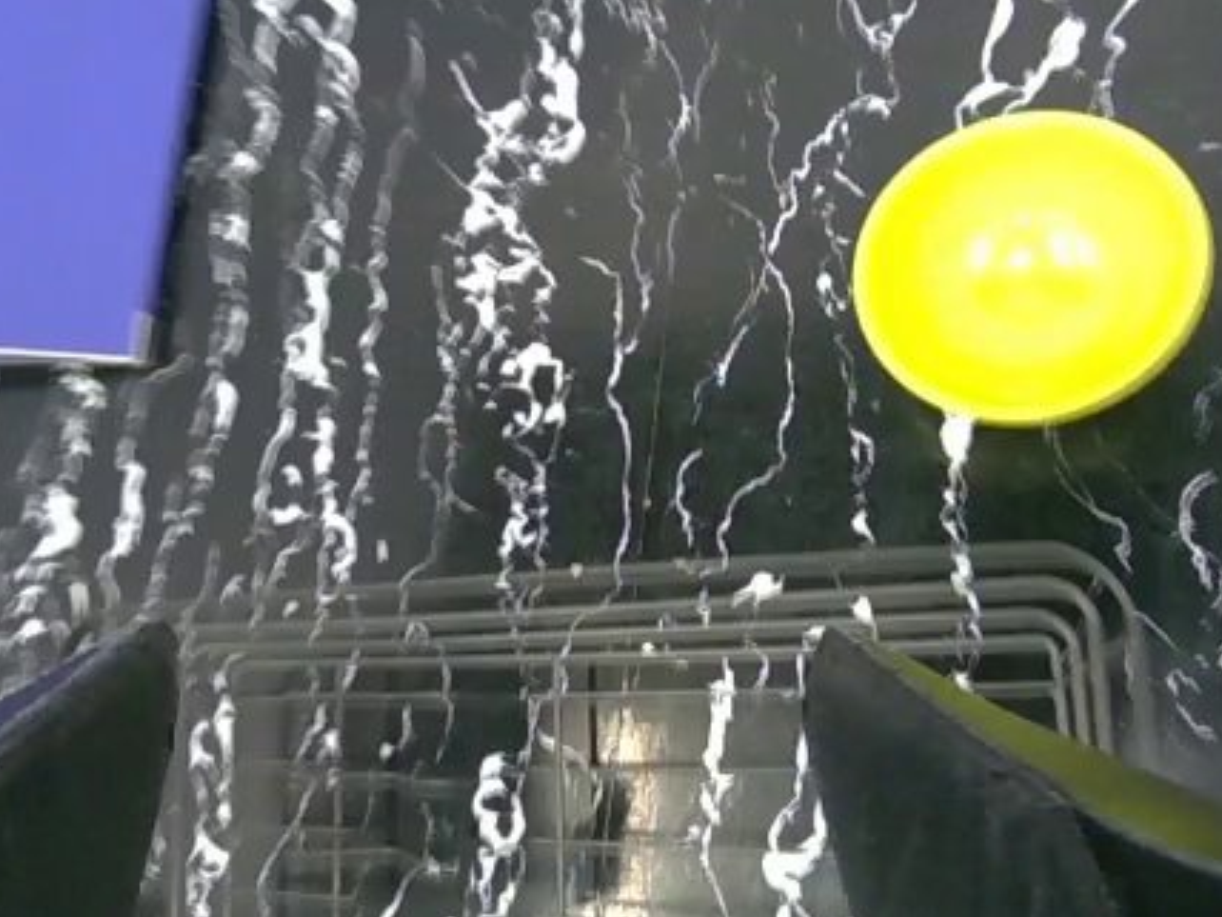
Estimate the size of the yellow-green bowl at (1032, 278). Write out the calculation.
Physical size: about 11.0 cm
Opposite edges: (1033, 112), (1033, 424)
Apparent size = 424 - 112 = 312 px
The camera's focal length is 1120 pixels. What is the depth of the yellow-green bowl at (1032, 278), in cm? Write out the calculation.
Distance = focal length * physical size / apparent size = 1120 * 11.0 / 312 = 39.5 cm
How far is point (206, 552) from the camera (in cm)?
59.3
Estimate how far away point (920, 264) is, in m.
0.415
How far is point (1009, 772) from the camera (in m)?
0.093
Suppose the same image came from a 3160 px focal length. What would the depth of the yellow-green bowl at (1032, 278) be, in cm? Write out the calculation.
Distance = focal length * physical size / apparent size = 3160 * 11.0 / 312 = 111.4 cm
